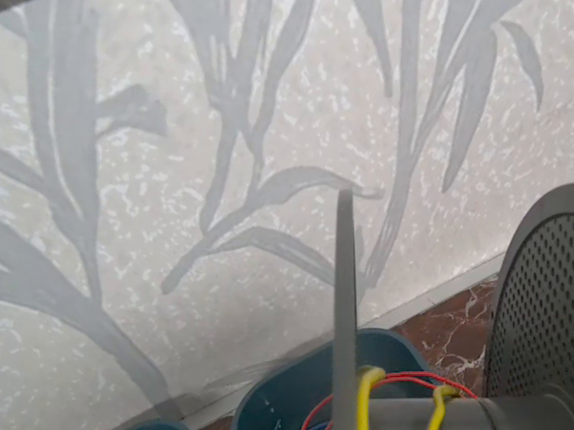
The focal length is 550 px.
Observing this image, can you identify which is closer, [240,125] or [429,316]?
[240,125]

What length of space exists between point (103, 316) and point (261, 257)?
143 mm

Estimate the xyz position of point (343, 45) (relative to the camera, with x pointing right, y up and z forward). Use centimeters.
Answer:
(4.7, 12.0, 44.7)

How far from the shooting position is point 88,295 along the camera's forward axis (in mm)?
478

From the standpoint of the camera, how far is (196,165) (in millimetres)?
455

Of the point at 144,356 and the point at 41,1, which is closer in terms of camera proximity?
the point at 41,1

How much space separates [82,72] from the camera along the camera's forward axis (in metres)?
0.405

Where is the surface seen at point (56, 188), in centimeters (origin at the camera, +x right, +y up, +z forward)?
(-16.5, 1.4, 43.3)

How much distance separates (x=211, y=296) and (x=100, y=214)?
0.119 metres

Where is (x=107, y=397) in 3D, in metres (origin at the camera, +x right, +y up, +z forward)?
(-0.169, -0.165, 0.530)

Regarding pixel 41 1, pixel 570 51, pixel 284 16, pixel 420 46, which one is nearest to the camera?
pixel 41 1

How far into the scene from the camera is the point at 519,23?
1.574 ft

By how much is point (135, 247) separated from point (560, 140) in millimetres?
424

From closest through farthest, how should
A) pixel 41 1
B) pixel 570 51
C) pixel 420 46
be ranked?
pixel 41 1 < pixel 420 46 < pixel 570 51

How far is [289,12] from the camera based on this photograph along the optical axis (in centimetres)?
42.5

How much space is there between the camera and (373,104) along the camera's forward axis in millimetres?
476

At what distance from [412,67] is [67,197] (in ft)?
0.946

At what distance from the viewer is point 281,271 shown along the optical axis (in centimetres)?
52.3

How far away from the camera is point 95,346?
1.644ft

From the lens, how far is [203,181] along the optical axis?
1.521 ft

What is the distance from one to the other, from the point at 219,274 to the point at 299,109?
15.4 cm

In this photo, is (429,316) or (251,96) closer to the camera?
(251,96)

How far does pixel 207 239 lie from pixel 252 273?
5.5 cm
